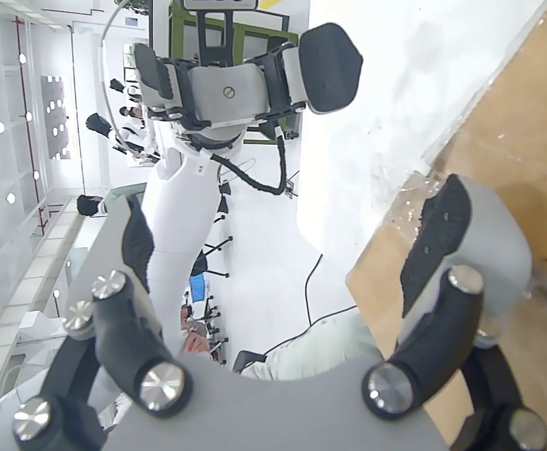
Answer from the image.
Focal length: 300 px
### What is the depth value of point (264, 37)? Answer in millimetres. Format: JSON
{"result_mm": 1590}

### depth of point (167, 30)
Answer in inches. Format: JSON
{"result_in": 59.7}

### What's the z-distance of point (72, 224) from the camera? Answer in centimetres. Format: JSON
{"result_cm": 603.4}

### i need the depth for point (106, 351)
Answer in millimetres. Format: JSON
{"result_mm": 70}

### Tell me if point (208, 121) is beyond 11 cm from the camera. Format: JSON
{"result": true}

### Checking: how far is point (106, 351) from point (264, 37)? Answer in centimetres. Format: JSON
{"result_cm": 188.1}

